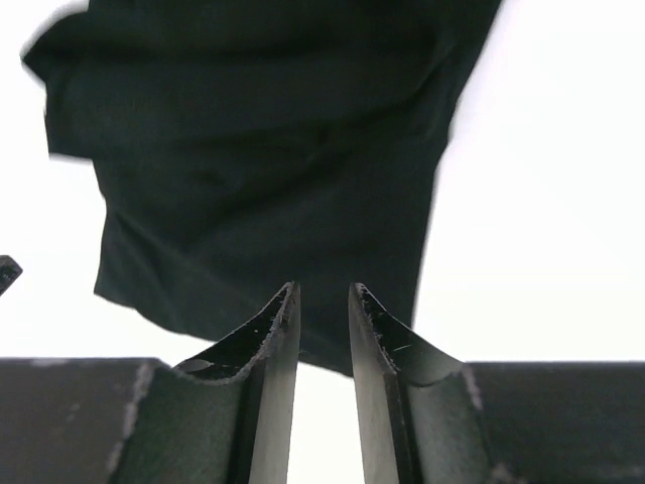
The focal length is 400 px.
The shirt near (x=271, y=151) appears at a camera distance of 21 centimetres.
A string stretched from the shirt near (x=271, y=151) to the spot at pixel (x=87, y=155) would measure 10 centimetres.
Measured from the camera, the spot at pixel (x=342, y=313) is 24 centimetres away.
